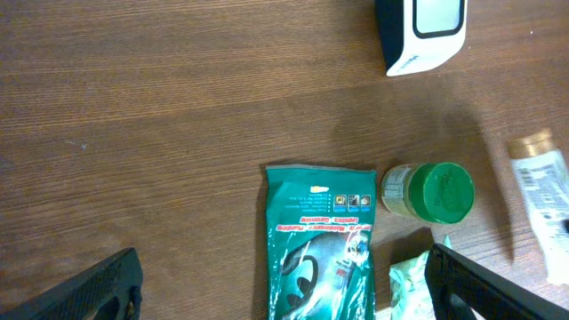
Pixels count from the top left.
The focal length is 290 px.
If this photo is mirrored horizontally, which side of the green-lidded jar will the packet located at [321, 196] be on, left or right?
Right.
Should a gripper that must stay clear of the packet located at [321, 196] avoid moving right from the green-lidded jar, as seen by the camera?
No.
